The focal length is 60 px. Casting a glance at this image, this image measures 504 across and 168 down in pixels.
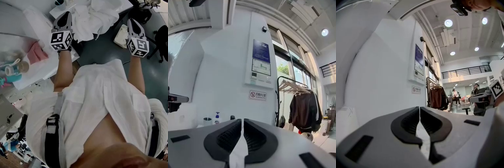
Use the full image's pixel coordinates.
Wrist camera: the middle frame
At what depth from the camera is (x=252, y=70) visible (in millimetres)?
763

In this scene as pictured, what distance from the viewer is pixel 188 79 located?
383 millimetres

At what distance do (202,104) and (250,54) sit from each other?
89.2 cm

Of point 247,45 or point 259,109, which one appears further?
point 247,45

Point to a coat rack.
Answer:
(277, 101)

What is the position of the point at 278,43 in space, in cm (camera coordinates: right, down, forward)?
(113.7, -167.1, 212.6)

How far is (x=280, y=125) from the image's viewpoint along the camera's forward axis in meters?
0.659

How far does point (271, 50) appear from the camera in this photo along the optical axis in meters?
1.021

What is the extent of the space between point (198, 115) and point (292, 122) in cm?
160.5

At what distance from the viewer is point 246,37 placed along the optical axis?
95.2cm

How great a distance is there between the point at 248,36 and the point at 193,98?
1.352 metres

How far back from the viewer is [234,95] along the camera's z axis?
0.651 m

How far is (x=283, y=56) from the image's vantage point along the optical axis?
5.621 feet

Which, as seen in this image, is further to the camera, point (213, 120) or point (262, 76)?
point (262, 76)

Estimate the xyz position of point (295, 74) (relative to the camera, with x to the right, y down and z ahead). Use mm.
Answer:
(1442, -334, 1745)

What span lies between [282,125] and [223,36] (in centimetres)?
163.8

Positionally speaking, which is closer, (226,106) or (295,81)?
(226,106)

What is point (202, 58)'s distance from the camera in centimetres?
59.0
